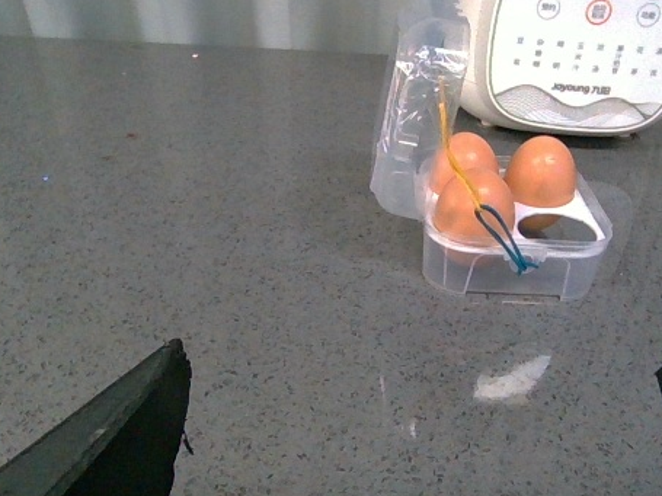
Along the camera's viewing axis, pixel x=347, y=44 is 744 mm out.
Along the camera's viewing axis, pixel x=10, y=429 is 245 mm out.
Along the camera's viewing axis, pixel x=61, y=47 is 736 mm out.
